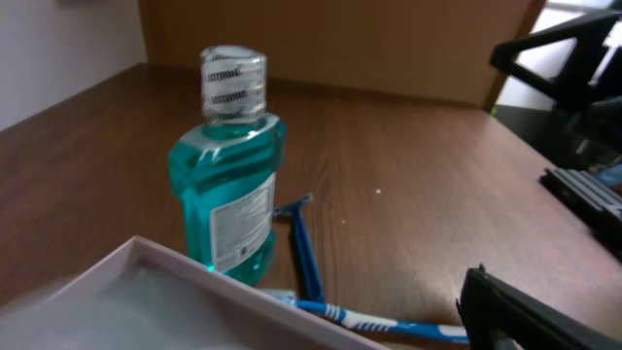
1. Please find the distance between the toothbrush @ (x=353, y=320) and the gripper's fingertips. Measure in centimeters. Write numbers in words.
fifteen centimetres
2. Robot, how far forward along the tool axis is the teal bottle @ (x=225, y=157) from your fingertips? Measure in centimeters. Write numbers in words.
eight centimetres
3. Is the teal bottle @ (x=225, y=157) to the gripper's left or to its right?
left
